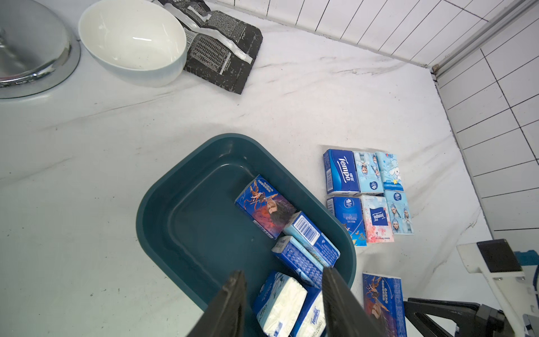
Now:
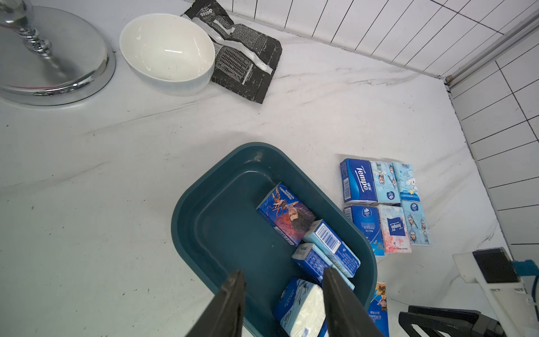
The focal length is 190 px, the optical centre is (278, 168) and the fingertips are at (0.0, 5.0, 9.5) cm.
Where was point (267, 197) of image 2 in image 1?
[245, 190]
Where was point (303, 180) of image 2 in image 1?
[281, 173]
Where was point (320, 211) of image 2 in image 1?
[299, 203]
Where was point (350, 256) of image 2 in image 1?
[330, 248]
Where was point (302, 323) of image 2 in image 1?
[275, 316]
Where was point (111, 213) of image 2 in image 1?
[76, 211]
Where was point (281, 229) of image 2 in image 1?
[260, 222]
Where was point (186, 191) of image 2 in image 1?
[152, 187]
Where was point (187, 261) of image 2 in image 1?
[155, 259]
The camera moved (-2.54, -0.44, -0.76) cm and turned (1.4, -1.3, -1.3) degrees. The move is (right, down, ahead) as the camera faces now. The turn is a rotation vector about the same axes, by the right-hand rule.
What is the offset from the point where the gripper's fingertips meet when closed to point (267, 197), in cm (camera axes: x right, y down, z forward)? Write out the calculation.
Match in image 1: (245, 190)
Lens distortion: small
Without the rotation = (245, 190) rotated by (-1.4, 1.3, 1.3) degrees = (249, 194)
Disparity in x = 249 - 267 = -18 px
Pixels from centre = 249 - 278 = -29 px
Depth = (focal length · move right - pixels from centre · move ahead) / disparity = (190 · (-2.54) - (-29) · (-0.76)) / (-18) = (-482.6 - 22.04) / (-18) = -504.64 / (-18) = 28.0 cm
Right of the camera ≈ -1.6 cm
Down from the camera ≈ 3.9 cm
From the fingertips = (right, down, depth) - fingertips = (-1.6, 3.9, 28.0) - (0.0, 5.0, 9.5) = (-1.6, -1.1, 18.5) cm
Is that point where the fingertips would close? no
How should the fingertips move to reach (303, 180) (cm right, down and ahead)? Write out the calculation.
Match in image 1: (281, 173)
Lens distortion: small
Without the rotation = (281, 173) rotated by (-1.4, 1.3, 1.3) degrees = (285, 178)
Disparity in x = 285 - 303 = -18 px
Pixels from centre = 285 - 278 = 7 px
Depth = (focal length · move right - pixels from centre · move ahead) / disparity = (190 · (-2.54) - 7 · (-0.76)) / (-18) = (-482.6 - (-5.32)) / (-18) = -477.28 / (-18) = 26.5 cm
Right of the camera = (x - centre x) · depth / focal length = (303 - 278) · 26.5 / 190 = 3.5 cm
Down from the camera = (y - centre y) · depth / focal length = (180 - 168) · 26.5 / 190 = 1.7 cm
From the fingertips = (right, down, depth) - fingertips = (3.5, 1.7, 26.5) - (0.0, 5.0, 9.5) = (3.5, -3.3, 17.0) cm
Is that point where the fingertips would close? no
